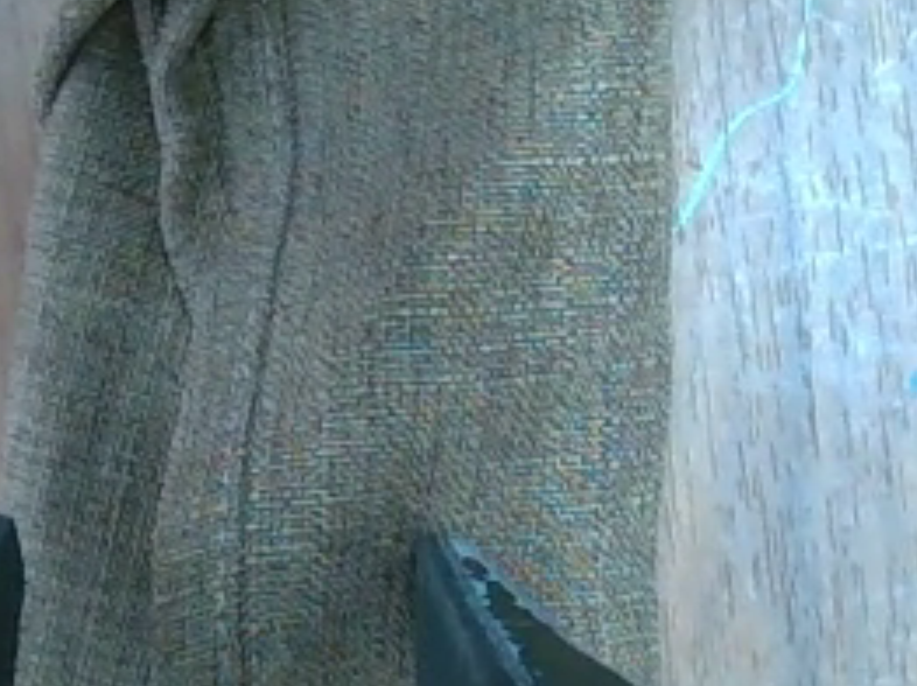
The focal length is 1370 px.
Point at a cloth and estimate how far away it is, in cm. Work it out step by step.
Pixel: (348, 285)
Opposite edges: (23, 321), (667, 383)
Apparent span = √((667 − 23)² + (383 − 321)²) = 647 px
True span ≈ 8.1 cm
Depth = focal length × true span ÷ apparent span = 1370 × 8.1 ÷ 647 = 17.2 cm
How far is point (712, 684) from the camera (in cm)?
17.2
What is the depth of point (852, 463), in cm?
17.0
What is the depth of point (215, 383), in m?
0.16
